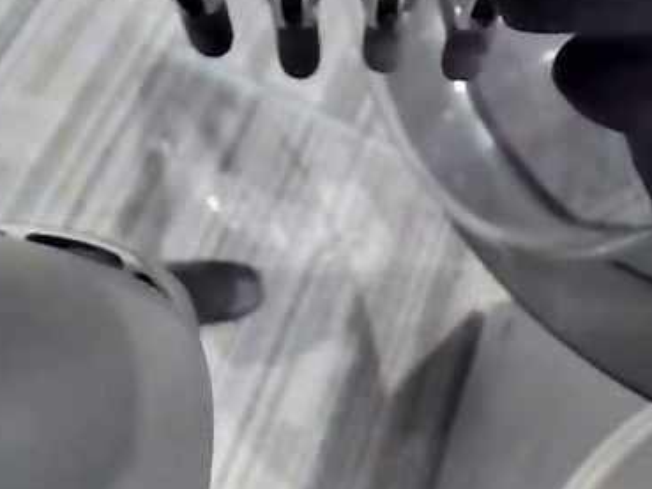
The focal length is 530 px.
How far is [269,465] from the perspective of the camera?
0.56 meters

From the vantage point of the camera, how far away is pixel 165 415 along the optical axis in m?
0.17

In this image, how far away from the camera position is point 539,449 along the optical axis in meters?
0.44

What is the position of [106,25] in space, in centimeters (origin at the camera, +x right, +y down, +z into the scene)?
(-25.8, -25.9, 60.7)

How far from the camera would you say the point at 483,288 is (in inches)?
25.18

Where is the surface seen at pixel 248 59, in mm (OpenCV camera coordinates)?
(-95, -229, 634)

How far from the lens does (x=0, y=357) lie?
0.12 metres

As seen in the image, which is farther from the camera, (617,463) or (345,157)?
(345,157)

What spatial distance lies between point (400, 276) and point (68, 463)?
519mm

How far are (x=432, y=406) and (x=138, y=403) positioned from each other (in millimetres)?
497

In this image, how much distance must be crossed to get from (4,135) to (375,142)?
0.42m

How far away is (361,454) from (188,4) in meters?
0.52

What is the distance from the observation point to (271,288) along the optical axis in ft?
1.93

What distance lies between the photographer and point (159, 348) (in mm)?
176

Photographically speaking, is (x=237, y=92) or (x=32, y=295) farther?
(x=237, y=92)

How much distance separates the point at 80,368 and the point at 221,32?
107 millimetres

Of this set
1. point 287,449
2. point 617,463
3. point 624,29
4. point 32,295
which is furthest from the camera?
point 287,449

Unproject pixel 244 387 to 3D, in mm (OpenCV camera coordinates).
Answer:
(-84, 147, 566)

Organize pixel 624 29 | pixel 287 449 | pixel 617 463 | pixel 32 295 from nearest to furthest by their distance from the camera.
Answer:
pixel 624 29, pixel 32 295, pixel 617 463, pixel 287 449

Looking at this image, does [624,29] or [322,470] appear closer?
[624,29]

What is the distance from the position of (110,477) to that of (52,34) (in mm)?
606

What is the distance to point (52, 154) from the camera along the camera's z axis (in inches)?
22.42

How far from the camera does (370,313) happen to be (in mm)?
607
